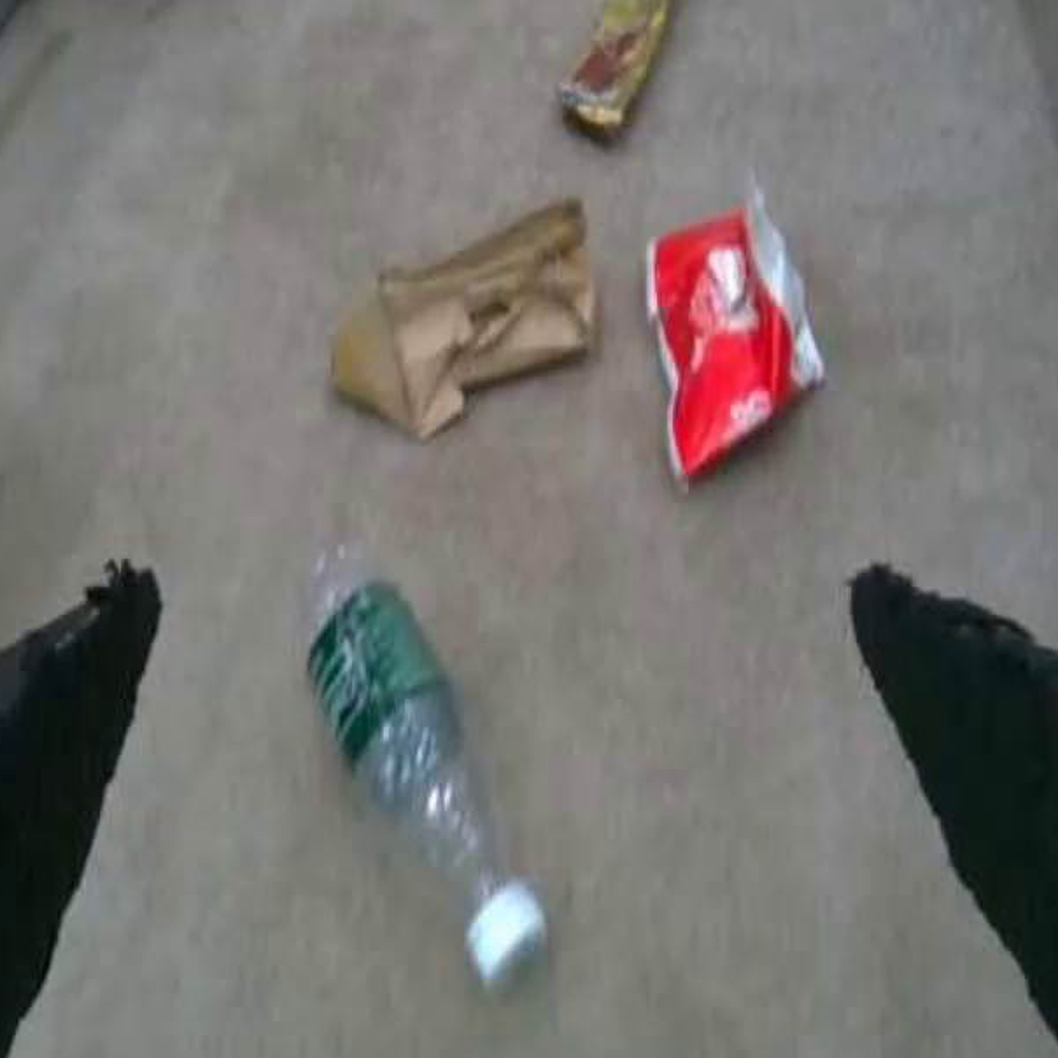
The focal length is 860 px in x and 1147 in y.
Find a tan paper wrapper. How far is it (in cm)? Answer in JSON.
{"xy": [503, 309], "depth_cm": 55.1}
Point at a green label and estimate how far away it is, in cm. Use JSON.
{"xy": [368, 659], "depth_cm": 39.8}
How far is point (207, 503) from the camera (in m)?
0.57
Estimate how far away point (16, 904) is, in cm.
8.6
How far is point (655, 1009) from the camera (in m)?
0.36
